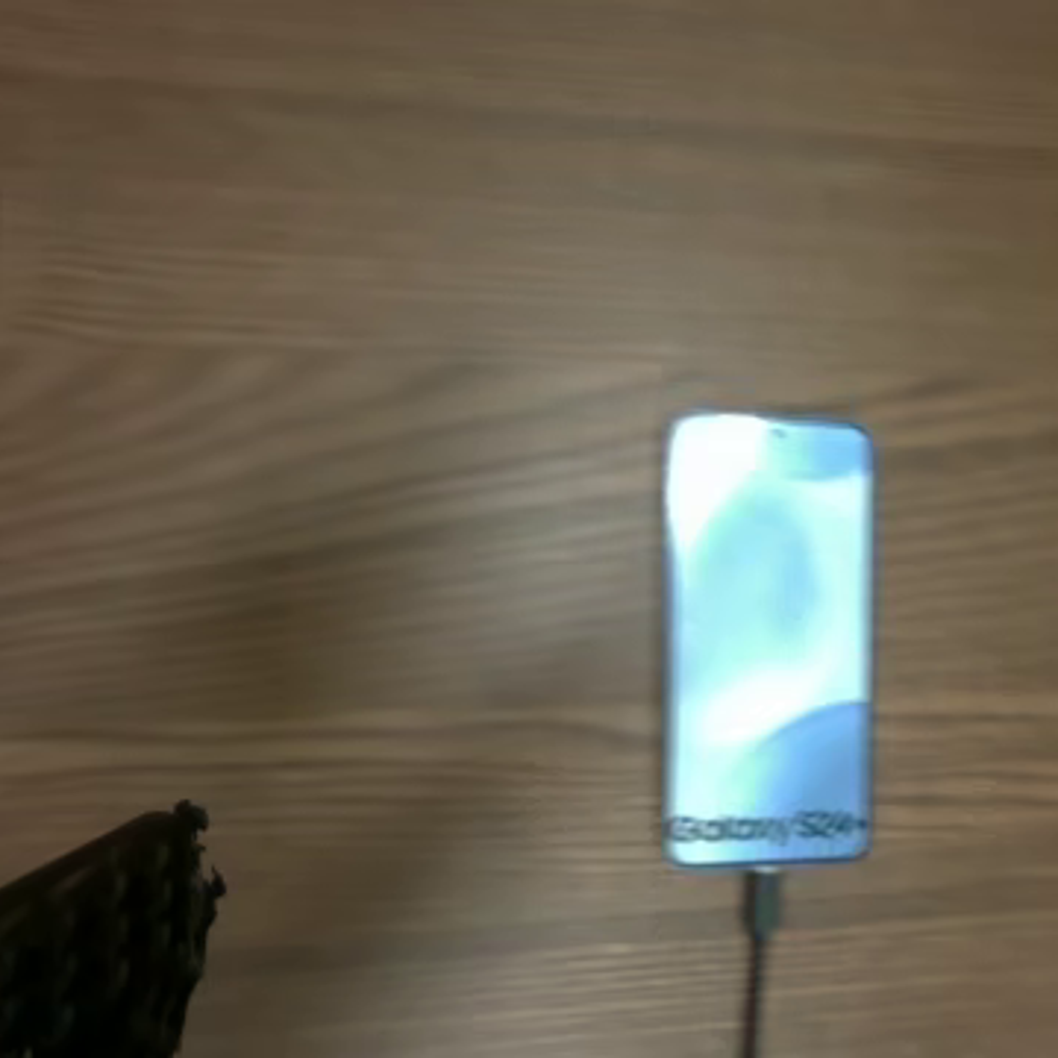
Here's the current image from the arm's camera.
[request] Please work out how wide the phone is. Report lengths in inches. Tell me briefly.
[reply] About 2.9 inches, judging by the image.
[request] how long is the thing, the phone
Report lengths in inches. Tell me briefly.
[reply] Roughly 6.2 inches at its longest.
